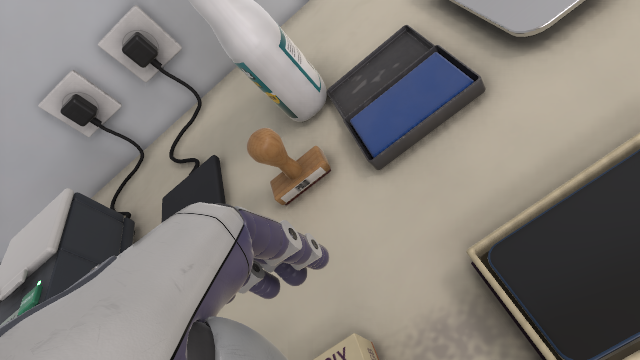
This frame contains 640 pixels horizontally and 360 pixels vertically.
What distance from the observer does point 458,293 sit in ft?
0.81

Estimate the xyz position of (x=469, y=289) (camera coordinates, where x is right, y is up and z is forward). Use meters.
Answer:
(0.092, -0.067, 0.244)

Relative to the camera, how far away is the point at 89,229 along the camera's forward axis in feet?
1.58

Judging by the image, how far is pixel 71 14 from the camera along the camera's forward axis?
0.55 metres

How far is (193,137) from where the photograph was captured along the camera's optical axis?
1.988 ft

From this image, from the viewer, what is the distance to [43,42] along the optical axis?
1.842ft

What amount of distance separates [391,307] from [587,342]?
4.56 inches

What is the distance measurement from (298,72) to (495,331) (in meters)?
0.29

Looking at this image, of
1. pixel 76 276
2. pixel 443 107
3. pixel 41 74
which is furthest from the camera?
pixel 41 74

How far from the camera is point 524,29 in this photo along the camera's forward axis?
0.30 metres

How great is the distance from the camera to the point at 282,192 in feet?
1.24

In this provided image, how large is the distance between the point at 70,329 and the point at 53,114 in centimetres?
67.4

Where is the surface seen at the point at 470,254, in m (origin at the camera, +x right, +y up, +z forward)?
(0.087, -0.043, 0.229)

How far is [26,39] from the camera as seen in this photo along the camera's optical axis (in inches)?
21.79

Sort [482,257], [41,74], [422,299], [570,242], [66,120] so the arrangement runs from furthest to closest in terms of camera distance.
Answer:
[66,120]
[41,74]
[422,299]
[482,257]
[570,242]

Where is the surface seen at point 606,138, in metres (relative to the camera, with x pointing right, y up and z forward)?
(0.176, 0.025, 0.243)

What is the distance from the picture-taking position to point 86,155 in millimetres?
685

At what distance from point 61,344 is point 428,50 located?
0.36 m

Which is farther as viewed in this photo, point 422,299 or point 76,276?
point 76,276

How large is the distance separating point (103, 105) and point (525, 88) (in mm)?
603

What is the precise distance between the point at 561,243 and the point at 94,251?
47.3 centimetres

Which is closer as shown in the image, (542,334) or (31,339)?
(31,339)

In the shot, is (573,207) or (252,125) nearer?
(573,207)
